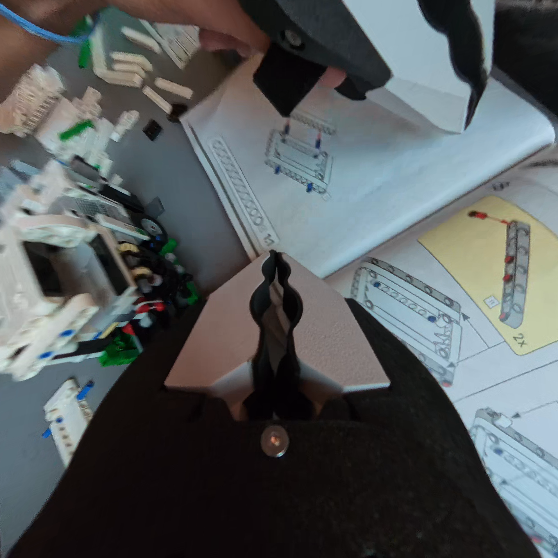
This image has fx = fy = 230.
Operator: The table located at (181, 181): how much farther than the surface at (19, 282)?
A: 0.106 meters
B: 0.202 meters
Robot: A
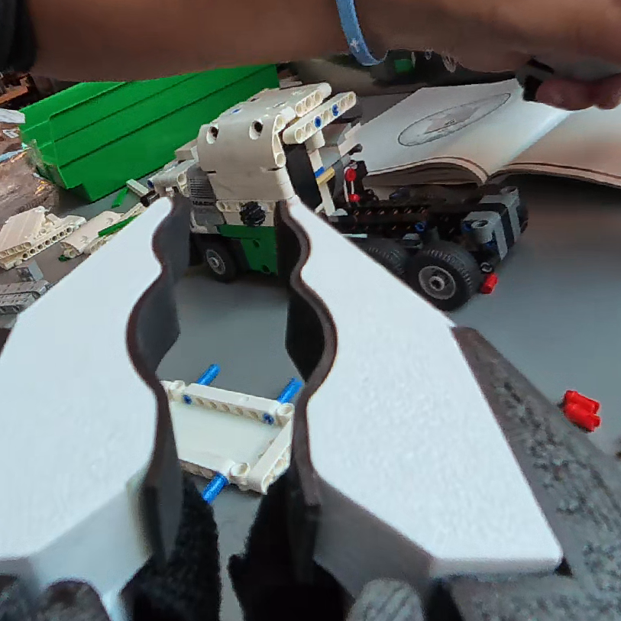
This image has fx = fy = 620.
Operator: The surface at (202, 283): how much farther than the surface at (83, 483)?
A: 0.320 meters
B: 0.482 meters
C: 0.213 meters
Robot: A
